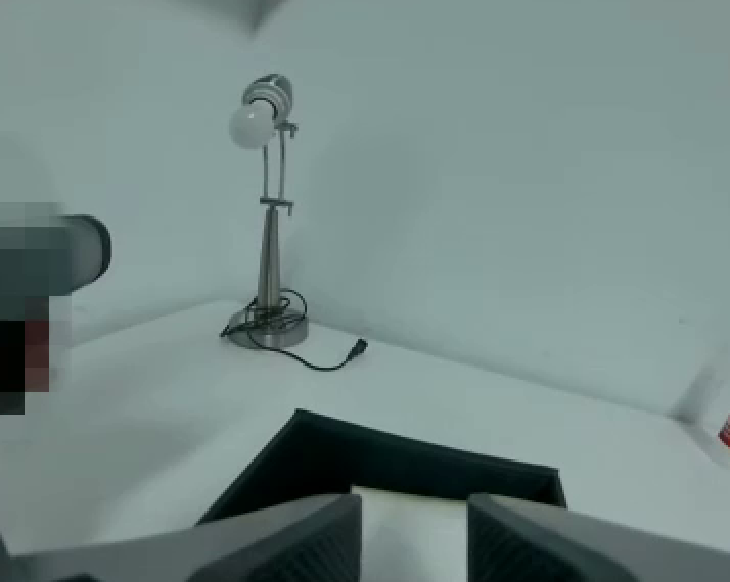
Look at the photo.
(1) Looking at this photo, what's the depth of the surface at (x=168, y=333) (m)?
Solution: Depth: 0.568 meters.
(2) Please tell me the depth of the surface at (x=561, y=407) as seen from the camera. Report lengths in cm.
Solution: 41.4 centimeters, roughly.
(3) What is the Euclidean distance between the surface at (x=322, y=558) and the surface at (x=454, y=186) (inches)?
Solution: About 21.9 inches, straight-line.
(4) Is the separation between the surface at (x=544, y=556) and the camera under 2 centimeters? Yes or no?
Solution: No.
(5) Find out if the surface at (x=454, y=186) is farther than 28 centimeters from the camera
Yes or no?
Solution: Yes.
